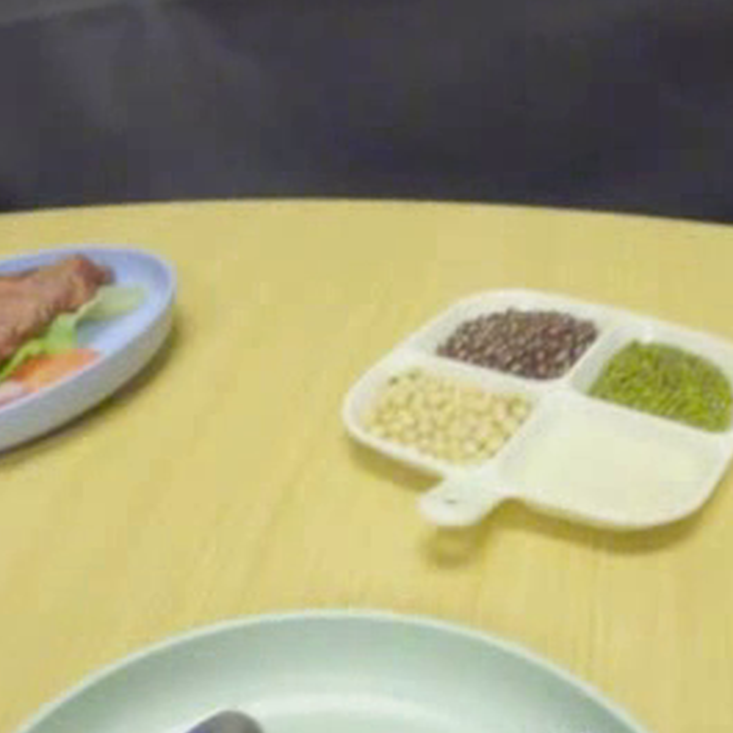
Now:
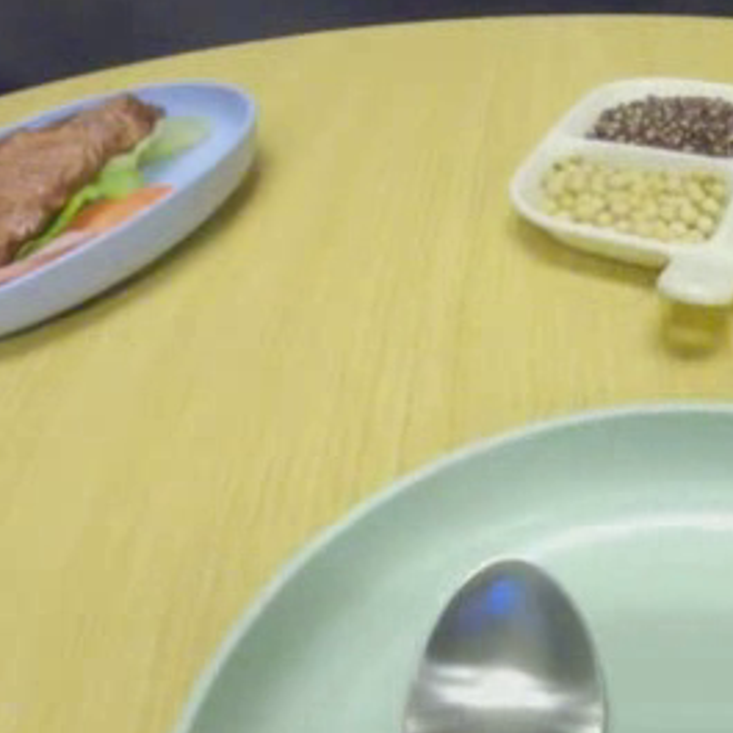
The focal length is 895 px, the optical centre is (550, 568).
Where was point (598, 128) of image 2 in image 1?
[449, 341]
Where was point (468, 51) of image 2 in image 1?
[390, 238]
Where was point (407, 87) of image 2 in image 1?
[322, 273]
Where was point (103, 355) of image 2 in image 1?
[10, 499]
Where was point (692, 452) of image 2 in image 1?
[381, 650]
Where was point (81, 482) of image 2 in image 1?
out of view
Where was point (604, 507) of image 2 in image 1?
[310, 684]
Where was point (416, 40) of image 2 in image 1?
[352, 220]
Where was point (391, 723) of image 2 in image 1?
out of view
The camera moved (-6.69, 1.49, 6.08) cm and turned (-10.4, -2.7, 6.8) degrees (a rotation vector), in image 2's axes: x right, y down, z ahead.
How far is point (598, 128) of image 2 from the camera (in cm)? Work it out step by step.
Same point in image 1: (449, 341)
Lens distortion: too large to triangulate
Estimated depth: about 32.6 cm
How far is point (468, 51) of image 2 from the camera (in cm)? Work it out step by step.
Same point in image 1: (390, 238)
Lens distortion: too large to triangulate
Estimated depth: about 43.1 cm
